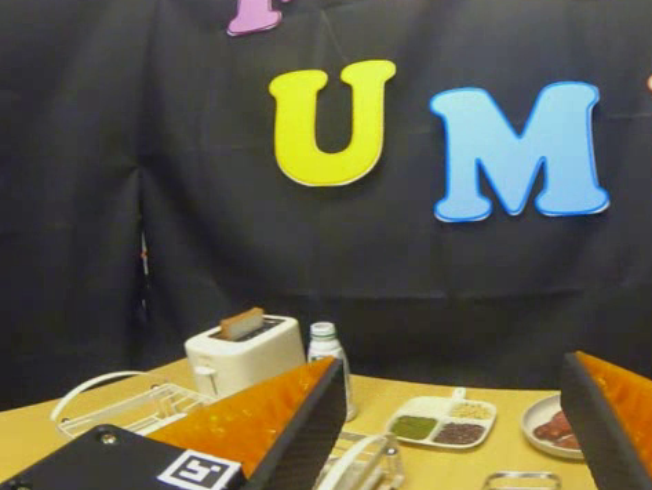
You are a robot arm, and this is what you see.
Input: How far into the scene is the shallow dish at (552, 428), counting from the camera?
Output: 51.5 cm
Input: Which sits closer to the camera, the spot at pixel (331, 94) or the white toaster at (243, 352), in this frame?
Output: The white toaster at (243, 352)
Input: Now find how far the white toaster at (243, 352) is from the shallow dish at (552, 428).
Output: 45.2 cm
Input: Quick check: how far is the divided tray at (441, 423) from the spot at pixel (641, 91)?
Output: 81.5 cm
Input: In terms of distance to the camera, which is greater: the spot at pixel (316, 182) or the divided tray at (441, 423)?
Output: The spot at pixel (316, 182)
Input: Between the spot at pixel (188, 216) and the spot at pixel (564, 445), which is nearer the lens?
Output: The spot at pixel (564, 445)
